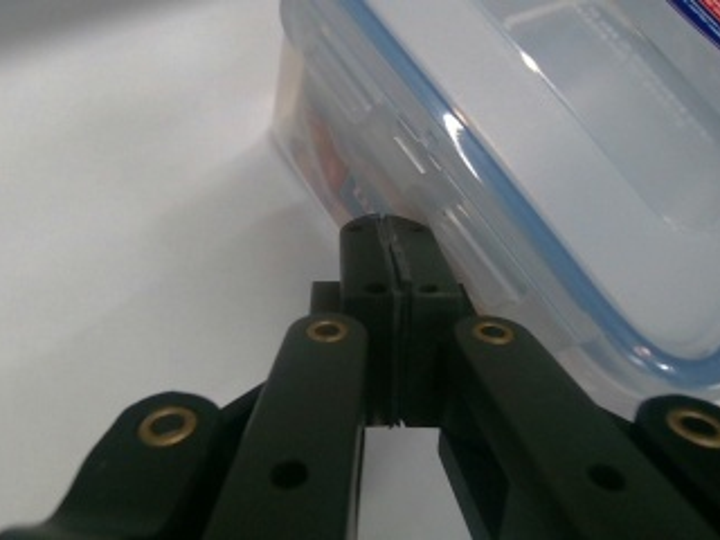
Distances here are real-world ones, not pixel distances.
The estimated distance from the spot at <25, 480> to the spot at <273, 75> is 13cm.
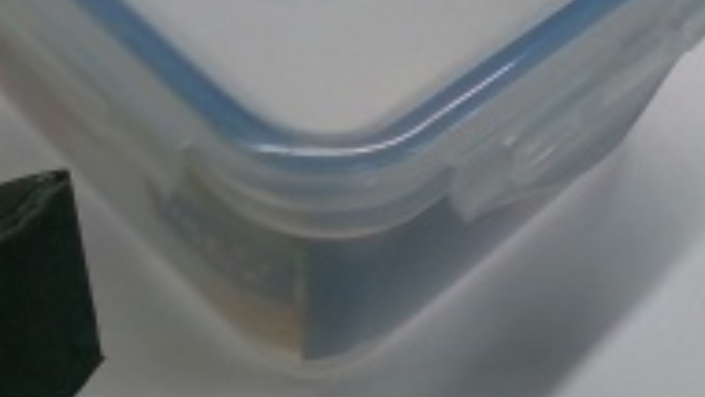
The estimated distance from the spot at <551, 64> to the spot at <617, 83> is 2cm.
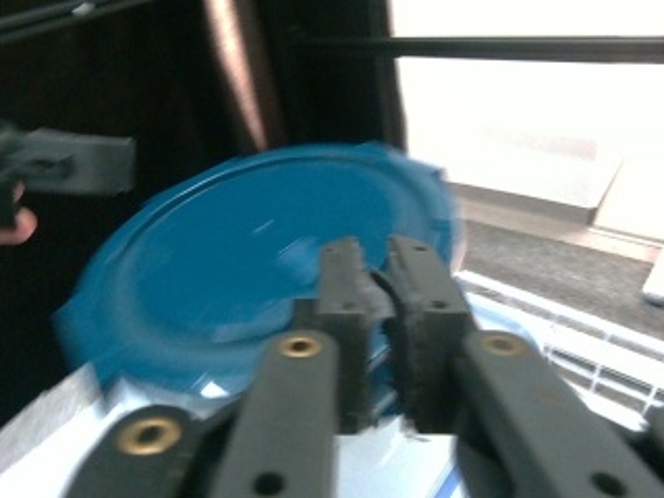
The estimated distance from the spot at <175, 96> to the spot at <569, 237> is 140cm.
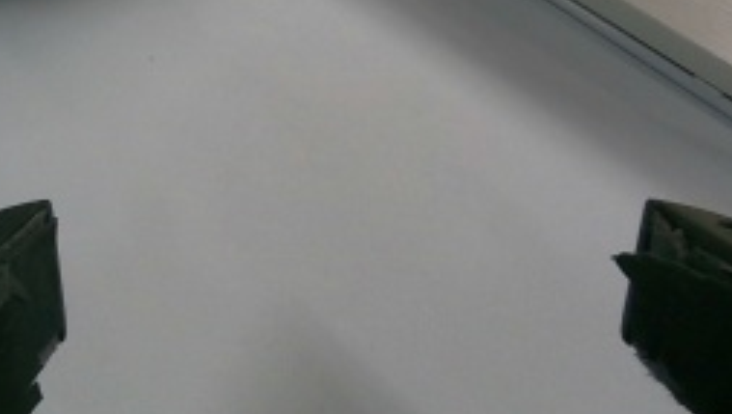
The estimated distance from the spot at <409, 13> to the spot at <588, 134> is 7cm.
